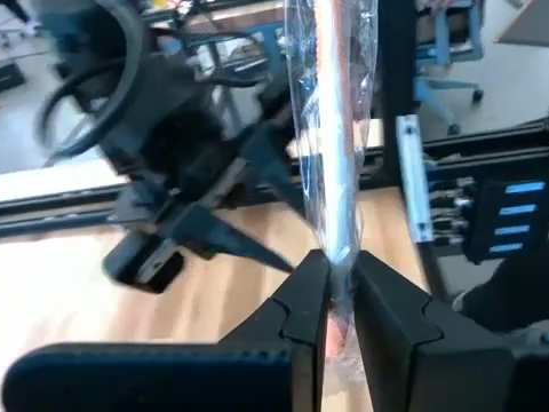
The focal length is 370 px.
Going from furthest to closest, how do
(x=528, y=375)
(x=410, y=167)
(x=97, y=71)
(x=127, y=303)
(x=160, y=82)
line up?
(x=127, y=303) → (x=410, y=167) → (x=97, y=71) → (x=160, y=82) → (x=528, y=375)

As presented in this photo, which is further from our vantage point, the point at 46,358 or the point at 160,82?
the point at 160,82

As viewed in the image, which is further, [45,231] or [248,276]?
[45,231]

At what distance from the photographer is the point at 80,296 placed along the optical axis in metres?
0.502

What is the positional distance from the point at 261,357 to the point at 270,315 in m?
0.033

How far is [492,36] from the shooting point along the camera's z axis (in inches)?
90.98

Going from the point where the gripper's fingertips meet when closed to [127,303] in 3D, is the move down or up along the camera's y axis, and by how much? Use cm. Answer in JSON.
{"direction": "down", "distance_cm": 10.1}

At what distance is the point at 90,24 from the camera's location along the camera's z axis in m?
0.222

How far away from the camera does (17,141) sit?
3249mm

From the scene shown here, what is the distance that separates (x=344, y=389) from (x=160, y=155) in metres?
0.259

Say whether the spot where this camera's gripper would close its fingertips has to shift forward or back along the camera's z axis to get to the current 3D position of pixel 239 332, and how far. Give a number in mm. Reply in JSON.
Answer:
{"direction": "back", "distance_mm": 45}

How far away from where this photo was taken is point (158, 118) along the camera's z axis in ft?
0.703

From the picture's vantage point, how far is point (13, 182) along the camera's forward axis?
0.756m

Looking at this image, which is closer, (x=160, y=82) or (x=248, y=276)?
(x=160, y=82)

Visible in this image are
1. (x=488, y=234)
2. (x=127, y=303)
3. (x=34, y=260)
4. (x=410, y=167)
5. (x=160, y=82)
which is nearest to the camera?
(x=160, y=82)

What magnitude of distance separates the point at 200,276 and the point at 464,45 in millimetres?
1615

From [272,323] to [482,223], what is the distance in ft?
1.774

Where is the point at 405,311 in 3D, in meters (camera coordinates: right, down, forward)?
(0.024, 0.020, 0.067)

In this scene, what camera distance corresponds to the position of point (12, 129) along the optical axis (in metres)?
3.461

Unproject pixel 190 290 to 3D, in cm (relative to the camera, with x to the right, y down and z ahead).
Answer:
(-10.2, 10.4, 46.4)

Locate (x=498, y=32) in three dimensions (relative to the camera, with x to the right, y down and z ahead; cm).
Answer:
(146.7, -113.7, 230.9)

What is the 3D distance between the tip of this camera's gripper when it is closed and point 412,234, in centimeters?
35.9

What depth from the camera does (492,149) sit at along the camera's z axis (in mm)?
493

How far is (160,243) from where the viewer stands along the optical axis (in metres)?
0.249

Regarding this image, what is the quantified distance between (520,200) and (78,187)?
2.348ft

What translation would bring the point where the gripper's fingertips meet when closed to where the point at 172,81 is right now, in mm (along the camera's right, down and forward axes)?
(-76, -91, 107)

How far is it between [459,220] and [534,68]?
6.578 feet
